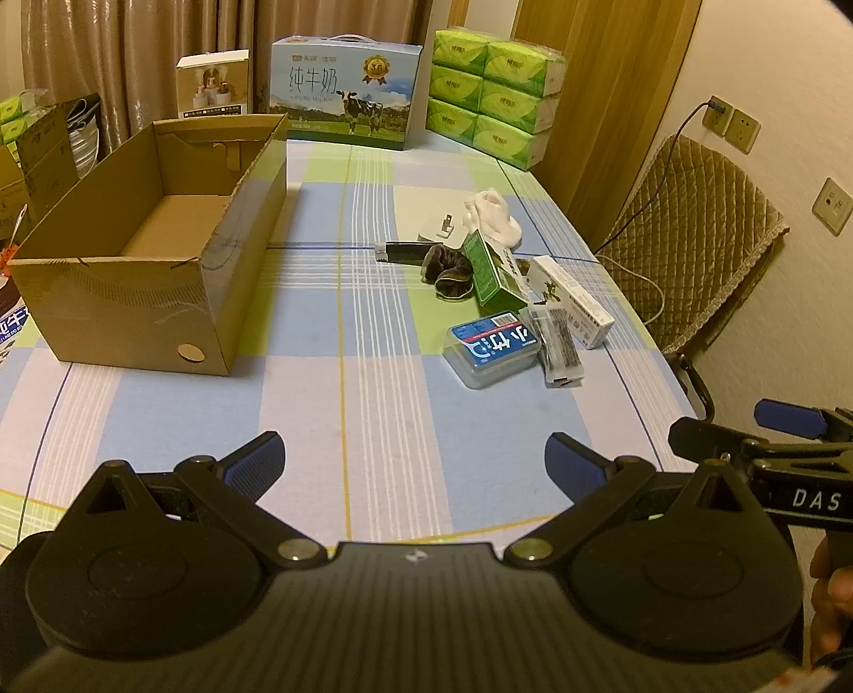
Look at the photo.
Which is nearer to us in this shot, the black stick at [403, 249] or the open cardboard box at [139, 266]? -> The open cardboard box.
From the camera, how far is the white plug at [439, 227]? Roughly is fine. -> ~49 centimetres.
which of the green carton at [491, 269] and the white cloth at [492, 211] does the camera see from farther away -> The white cloth.
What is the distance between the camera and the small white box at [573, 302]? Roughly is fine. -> ~43 centimetres.
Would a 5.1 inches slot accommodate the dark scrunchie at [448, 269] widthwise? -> Yes.
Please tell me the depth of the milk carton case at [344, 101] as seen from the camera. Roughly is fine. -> ~64 centimetres.
